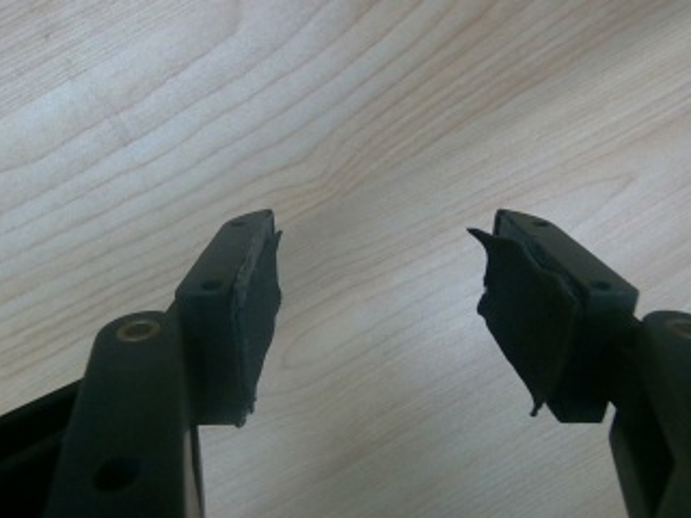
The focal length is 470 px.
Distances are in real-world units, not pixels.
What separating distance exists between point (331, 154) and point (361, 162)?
1.2 centimetres

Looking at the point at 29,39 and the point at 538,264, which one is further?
the point at 29,39

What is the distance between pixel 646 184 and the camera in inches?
7.17

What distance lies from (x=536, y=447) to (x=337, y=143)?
0.142 m

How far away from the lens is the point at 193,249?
0.577ft

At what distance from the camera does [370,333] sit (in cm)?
17.9

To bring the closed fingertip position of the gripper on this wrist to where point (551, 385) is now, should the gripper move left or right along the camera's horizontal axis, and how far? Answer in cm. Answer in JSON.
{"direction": "right", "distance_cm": 3.1}

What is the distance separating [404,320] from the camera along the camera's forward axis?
179mm

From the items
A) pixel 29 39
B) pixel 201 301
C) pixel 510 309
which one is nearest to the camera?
pixel 201 301

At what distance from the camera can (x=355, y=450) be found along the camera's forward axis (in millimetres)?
180

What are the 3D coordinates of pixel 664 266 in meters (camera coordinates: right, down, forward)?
(0.127, 0.003, 0.183)

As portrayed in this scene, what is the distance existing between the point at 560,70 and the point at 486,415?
13.7 centimetres

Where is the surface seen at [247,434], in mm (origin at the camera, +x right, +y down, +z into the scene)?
(-37, 67, 178)

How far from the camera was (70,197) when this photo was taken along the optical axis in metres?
0.174

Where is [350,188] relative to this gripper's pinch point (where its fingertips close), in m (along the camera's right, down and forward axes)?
(-0.004, -0.022, 0.070)

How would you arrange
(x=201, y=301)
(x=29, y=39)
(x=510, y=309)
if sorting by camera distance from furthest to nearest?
1. (x=29, y=39)
2. (x=510, y=309)
3. (x=201, y=301)

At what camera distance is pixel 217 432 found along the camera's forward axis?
0.178 m

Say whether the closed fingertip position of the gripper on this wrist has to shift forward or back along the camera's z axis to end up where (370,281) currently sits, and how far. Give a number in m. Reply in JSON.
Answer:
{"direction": "forward", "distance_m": 0.071}

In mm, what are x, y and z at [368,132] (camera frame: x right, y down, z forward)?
(9, -48, 177)

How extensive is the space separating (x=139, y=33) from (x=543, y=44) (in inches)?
6.01

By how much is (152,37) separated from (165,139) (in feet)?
0.124

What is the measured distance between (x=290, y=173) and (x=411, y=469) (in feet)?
0.403

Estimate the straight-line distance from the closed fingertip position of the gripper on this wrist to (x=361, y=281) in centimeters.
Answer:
7.2

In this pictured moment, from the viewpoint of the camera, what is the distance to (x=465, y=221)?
17.9cm

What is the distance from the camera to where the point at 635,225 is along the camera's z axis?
0.598 feet

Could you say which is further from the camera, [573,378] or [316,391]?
[316,391]

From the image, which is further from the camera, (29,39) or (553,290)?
(29,39)
